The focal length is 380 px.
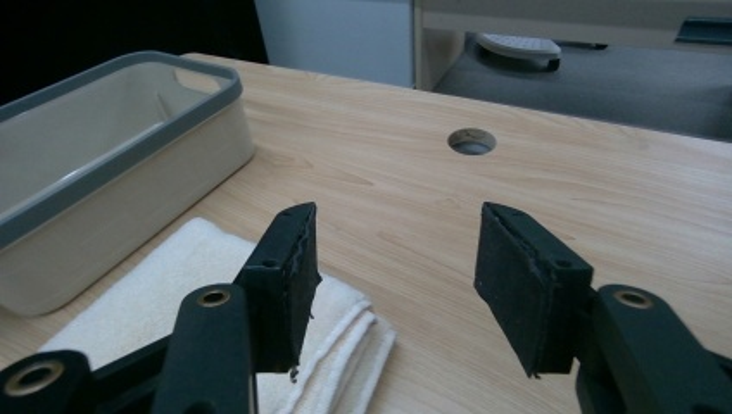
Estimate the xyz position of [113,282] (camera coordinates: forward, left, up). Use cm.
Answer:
(30.1, 20.4, -6.1)

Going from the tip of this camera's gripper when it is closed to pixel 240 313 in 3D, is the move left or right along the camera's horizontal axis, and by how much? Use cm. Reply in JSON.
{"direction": "left", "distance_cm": 3.0}

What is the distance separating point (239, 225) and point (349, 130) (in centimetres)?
17.1

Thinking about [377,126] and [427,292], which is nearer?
[427,292]

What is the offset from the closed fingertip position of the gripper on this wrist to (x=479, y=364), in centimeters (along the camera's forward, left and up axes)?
(11.5, -6.0, -9.0)

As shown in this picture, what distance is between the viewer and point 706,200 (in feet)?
0.998

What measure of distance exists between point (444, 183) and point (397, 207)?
5.3cm

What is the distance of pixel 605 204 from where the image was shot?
31.2cm

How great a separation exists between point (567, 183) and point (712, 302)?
5.19 inches

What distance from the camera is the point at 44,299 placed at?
27.4 centimetres

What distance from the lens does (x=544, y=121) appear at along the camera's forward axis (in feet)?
1.341

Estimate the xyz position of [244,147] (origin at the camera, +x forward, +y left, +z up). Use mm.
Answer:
(384, 124, 61)

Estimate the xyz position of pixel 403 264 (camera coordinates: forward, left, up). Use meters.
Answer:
(0.287, -0.029, -0.044)

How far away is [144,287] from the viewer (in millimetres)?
222

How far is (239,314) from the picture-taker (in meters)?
0.062

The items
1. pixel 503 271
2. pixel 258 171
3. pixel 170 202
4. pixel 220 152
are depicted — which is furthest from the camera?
pixel 258 171

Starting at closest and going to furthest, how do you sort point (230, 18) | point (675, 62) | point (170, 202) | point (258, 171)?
point (170, 202) < point (258, 171) < point (230, 18) < point (675, 62)

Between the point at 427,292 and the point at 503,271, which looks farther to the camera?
the point at 427,292

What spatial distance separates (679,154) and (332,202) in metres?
0.328

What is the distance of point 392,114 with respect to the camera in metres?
0.447

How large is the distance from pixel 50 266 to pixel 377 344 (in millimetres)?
240

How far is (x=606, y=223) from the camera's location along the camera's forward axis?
29.7 cm

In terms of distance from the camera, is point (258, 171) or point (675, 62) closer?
point (258, 171)

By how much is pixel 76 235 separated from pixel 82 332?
9.7 cm

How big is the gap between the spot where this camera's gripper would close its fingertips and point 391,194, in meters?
0.235

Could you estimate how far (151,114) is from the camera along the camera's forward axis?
1.539 ft

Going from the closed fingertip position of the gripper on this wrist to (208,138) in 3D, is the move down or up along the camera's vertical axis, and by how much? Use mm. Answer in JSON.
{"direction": "up", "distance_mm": 68}
